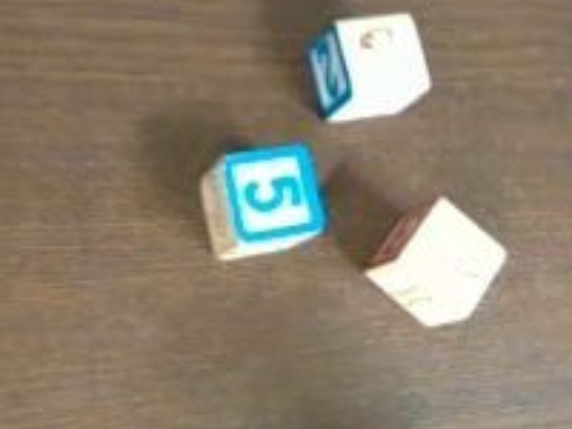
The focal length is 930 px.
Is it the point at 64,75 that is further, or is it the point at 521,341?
the point at 521,341

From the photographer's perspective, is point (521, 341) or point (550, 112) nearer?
point (521, 341)

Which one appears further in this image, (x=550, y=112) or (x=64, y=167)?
(x=550, y=112)

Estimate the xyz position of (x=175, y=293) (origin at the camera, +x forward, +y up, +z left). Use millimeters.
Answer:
(320, -26, 38)

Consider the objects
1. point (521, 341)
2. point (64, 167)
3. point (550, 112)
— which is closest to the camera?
point (64, 167)

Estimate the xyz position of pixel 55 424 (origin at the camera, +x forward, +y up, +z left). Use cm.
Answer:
(29.8, -6.6, 7.4)

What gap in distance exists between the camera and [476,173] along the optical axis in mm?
369

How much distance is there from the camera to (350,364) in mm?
335

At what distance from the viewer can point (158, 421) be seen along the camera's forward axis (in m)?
0.309

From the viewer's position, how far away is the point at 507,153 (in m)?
0.376

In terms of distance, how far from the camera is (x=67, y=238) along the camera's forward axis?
31.2cm

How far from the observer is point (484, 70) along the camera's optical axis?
1.250 ft

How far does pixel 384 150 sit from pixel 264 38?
0.206 ft

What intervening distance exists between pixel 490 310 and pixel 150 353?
5.11 inches

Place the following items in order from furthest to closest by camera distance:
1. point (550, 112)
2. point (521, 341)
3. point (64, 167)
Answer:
point (550, 112) → point (521, 341) → point (64, 167)

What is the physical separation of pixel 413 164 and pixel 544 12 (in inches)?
3.87

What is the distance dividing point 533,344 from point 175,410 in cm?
13.9

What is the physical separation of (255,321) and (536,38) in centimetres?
17.4

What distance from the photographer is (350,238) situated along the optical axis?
34.5 cm

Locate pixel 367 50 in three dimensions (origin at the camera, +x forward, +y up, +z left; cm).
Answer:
(32.9, 5.9, -2.8)

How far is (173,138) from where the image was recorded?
33.1cm

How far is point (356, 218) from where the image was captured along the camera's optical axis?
34.8 cm

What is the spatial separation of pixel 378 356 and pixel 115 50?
145 millimetres
